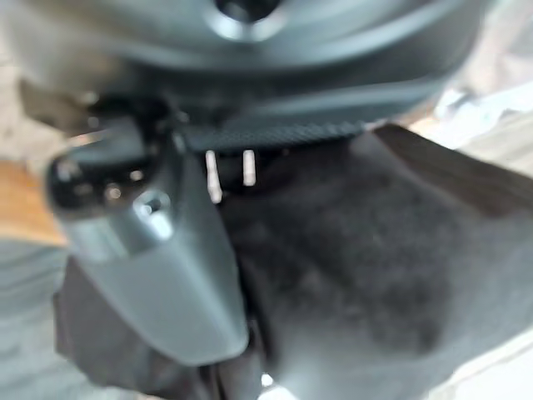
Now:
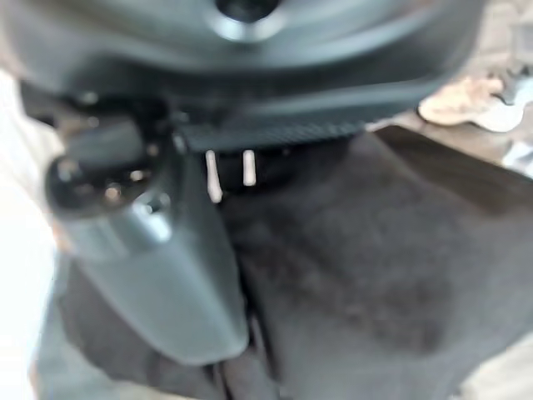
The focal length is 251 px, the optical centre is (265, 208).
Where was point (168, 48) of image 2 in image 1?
on the gripper
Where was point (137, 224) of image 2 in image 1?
on the gripper
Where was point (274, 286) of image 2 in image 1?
moved
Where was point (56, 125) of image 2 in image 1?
on the gripper
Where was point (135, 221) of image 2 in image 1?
on the gripper
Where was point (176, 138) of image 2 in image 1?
on the gripper
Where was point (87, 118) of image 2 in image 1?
on the gripper
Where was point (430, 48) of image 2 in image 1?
on the gripper
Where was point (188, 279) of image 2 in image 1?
on the gripper
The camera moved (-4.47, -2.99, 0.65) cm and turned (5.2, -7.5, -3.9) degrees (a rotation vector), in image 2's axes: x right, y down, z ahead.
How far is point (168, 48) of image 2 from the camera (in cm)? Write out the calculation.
In image 1: it moves with the camera, so can't triangulate
Estimated depth ≈ 5.5 cm
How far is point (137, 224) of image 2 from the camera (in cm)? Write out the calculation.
In image 1: it moves with the camera, so can't triangulate
Estimated depth ≈ 6.0 cm
